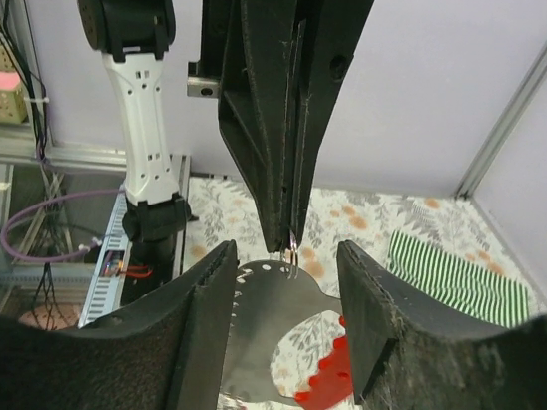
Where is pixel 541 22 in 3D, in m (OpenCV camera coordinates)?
(0.546, -0.372, 0.758)

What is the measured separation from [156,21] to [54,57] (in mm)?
402

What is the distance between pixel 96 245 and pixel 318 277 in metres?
0.382

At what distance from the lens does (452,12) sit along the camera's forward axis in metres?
0.733

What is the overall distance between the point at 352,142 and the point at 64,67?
614 millimetres

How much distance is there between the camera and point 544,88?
81.4 centimetres

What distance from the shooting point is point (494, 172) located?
37.40 inches

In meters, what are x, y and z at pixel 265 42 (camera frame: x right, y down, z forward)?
(-0.003, -0.060, 0.143)

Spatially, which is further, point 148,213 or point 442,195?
point 442,195

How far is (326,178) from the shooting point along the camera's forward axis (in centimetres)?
97.3

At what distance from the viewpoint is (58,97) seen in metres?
0.774

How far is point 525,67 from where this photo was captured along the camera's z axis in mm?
821

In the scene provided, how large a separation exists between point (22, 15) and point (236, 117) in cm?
67.0

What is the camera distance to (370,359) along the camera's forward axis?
3.72 inches

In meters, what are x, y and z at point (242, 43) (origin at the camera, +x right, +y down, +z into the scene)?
(-0.013, -0.069, 0.165)

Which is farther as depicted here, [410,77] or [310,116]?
[410,77]

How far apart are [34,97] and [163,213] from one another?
0.415 meters

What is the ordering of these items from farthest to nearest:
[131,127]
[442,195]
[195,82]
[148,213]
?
[442,195]
[148,213]
[131,127]
[195,82]

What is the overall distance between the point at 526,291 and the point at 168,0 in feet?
2.626

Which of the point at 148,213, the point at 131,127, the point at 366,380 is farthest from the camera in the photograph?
the point at 148,213

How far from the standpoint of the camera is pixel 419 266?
749 millimetres

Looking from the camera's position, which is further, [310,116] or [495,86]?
[495,86]

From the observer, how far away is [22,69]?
0.711 meters
